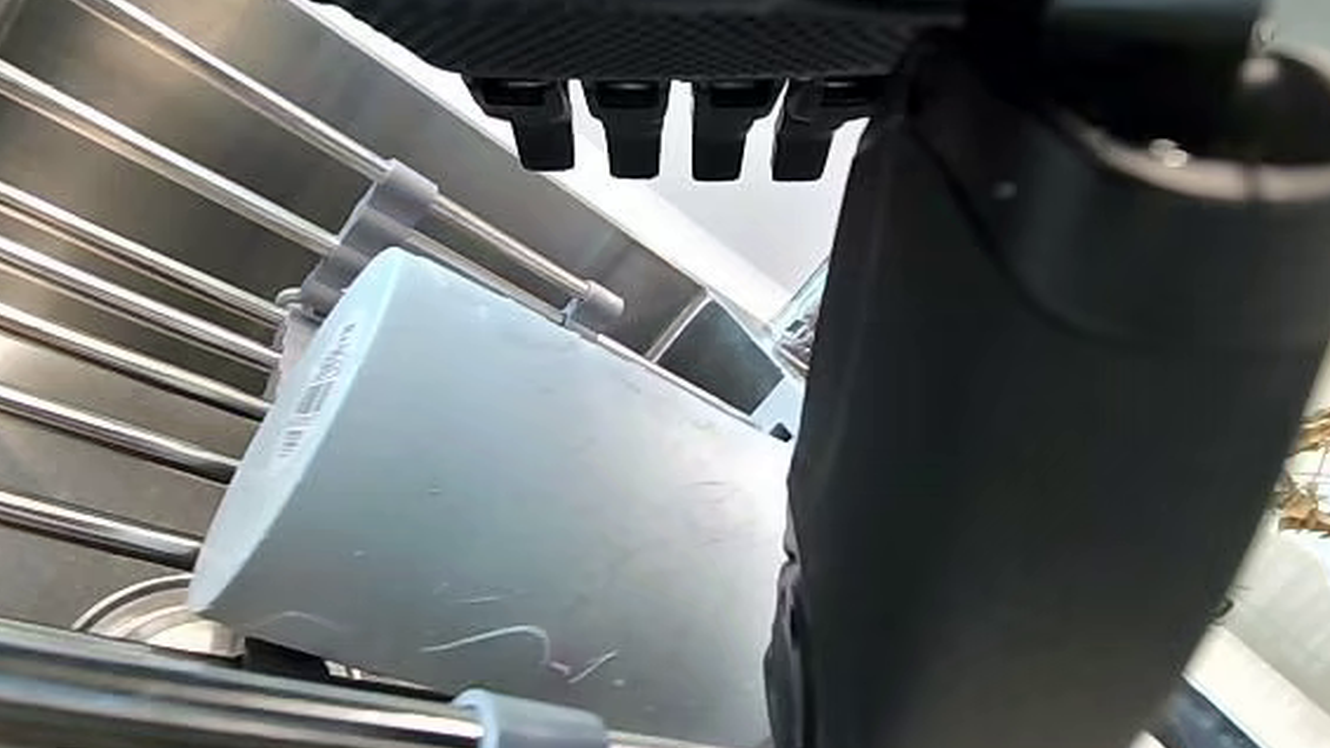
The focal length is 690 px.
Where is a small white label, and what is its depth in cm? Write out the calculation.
Location: (323, 377)
Endpoints: (283, 462), (350, 320)
Apparent size = √((350 − 283)² + (462 − 320)²) = 157 px
Real size ≈ 2.7 cm
Distance from the camera = focal length × real size ÷ apparent size = 690 × 2.7 ÷ 157 = 11.9 cm
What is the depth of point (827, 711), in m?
0.069
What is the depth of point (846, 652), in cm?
6.5
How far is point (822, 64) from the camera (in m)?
0.073
